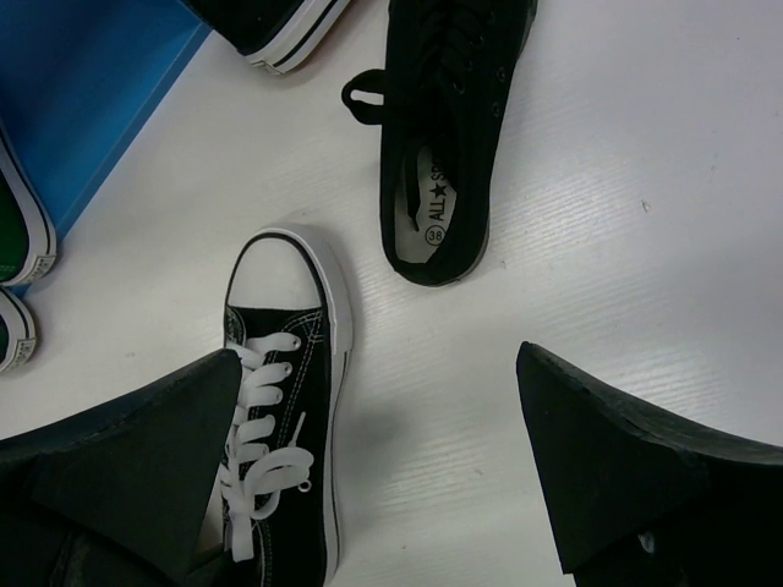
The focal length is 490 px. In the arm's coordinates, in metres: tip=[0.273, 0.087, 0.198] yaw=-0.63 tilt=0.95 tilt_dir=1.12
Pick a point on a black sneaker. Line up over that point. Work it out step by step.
Black sneaker: at (453, 49)
Where the gripper would land: (453, 340)
Gap right in the picture ≈ 0.013 m
Gap up in the picture ≈ 0.155 m
Picture right, in the arm's axes = (cos(yaw), sin(yaw)) = (cos(-0.63), sin(-0.63)) = (0.808, -0.589)
Picture up, in the arm's axes = (-sin(yaw), cos(yaw)) = (0.589, 0.808)
Move = gap right * picture right + gap up * picture up = 0.013 * (0.808, -0.589) + 0.155 * (0.589, 0.808) = (0.102, 0.118) m
Goal = tip + move = (0.273, 0.087) + (0.102, 0.118) = (0.375, 0.205) m
Length of the move = sqrt(0.102^2 + 0.118^2) = 0.156 m
Lined up before the move (within 0.02 m)? 0.156 >= 0.02, so no
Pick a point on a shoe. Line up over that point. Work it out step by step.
Shoe: at (289, 330)
Where the gripper would land: (453, 340)
Gap right in the picture ≈ -0.096 m
Gap up in the picture ≈ 0.008 m
Picture right, in the arm's axes = (cos(yaw), sin(yaw)) = (cos(-0.63), sin(-0.63)) = (0.808, -0.589)
Picture up, in the arm's axes = (-sin(yaw), cos(yaw)) = (0.589, 0.808)
Move = gap right * picture right + gap up * picture up = -0.096 * (0.808, -0.589) + 0.008 * (0.589, 0.808) = (-0.073, 0.063) m
Goal = tip + move = (0.273, 0.087) + (-0.073, 0.063) = (0.200, 0.150) m
Length of the move = sqrt((-0.073)^2 + 0.063^2) = 0.096 m
Lined up before the move (within 0.02 m)? 0.096 >= 0.02, so no
